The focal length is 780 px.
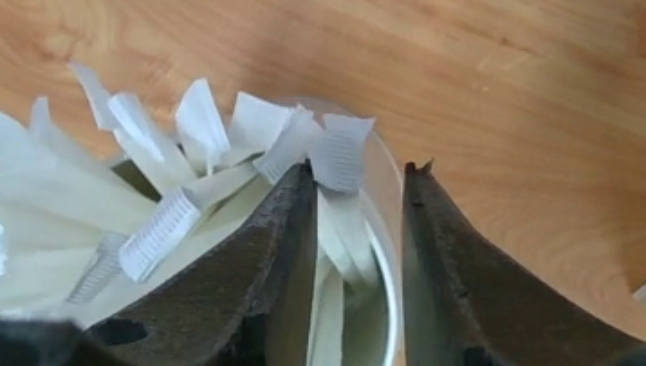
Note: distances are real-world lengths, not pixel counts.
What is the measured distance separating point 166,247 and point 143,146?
2.8 cm

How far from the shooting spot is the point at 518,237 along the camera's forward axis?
1.208ft

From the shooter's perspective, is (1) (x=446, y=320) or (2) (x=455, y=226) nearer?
(1) (x=446, y=320)

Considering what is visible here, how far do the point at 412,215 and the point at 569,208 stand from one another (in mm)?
264

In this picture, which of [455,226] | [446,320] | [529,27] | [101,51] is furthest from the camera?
[101,51]

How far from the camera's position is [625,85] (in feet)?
1.147

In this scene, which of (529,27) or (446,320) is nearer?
(446,320)

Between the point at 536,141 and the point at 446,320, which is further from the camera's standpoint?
the point at 536,141

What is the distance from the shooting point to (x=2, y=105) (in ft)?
1.268

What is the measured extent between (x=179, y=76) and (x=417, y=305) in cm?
28.7

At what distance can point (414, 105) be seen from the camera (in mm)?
363

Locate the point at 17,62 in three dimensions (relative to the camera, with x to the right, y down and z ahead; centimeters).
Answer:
(-14.8, -5.9, 38.2)

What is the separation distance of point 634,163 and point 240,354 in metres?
0.325

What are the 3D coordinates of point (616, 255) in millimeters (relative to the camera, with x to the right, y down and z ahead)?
(138, 34, 364)

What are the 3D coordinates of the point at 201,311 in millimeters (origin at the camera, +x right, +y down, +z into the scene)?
(-13, 13, 85)

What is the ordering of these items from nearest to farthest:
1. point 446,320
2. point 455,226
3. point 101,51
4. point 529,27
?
point 446,320, point 455,226, point 529,27, point 101,51

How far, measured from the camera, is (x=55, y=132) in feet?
0.597

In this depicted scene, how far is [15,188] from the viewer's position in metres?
0.168

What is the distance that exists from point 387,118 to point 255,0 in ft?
0.272

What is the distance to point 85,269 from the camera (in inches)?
6.85

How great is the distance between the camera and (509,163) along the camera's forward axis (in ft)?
1.189

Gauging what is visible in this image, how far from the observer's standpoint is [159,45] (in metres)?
0.372

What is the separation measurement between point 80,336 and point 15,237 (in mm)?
140
